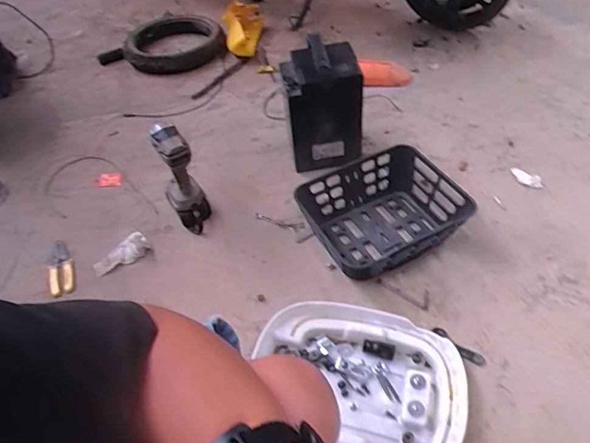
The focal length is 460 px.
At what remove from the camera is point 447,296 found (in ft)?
3.141

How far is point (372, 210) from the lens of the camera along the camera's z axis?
1.124 m

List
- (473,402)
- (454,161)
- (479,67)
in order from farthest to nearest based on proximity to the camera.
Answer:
(479,67)
(454,161)
(473,402)

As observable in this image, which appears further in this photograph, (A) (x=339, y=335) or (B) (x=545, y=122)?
(B) (x=545, y=122)

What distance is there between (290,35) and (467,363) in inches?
51.70

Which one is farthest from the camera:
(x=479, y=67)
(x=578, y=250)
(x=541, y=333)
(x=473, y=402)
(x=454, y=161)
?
(x=479, y=67)

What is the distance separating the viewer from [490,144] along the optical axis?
1.285m

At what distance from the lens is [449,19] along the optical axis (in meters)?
1.685

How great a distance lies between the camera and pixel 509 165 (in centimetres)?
122.3

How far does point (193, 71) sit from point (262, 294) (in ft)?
2.834

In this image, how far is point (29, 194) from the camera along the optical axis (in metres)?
1.203

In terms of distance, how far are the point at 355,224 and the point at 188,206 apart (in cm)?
39.6

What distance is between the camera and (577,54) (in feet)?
5.103

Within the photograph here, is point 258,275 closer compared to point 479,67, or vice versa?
point 258,275

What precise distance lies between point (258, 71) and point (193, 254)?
0.744 meters

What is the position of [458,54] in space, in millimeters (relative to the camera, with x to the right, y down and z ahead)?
(571, -583, 1611)

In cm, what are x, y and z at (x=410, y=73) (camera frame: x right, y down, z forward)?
(38.2, -49.0, 152.9)

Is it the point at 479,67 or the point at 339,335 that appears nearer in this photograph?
the point at 339,335

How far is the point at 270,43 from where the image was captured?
1.637 meters

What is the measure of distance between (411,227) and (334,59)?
436 millimetres

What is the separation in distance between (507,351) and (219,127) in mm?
930

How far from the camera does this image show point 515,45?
1623 mm

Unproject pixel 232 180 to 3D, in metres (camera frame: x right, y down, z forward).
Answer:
(-0.164, -0.108, 1.209)
